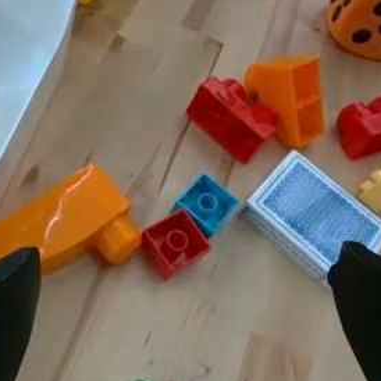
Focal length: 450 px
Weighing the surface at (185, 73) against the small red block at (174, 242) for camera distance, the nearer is the small red block at (174, 242).
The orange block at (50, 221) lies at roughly 26 cm from the camera.
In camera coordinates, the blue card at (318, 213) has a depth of 33 cm.
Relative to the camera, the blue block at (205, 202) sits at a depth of 30 cm.
